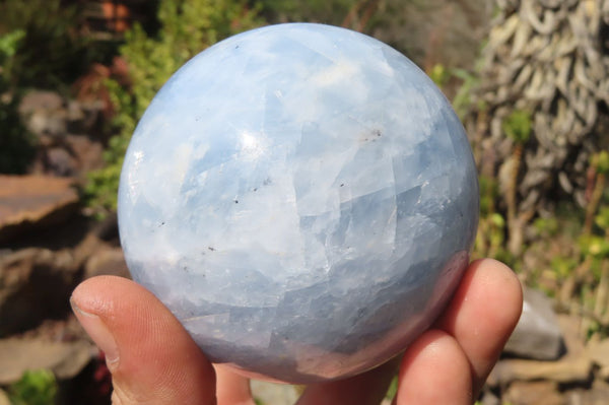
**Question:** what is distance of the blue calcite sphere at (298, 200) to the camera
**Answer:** Roughly 0.171 metres from the viewpoint.

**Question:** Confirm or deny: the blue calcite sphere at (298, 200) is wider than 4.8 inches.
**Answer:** No

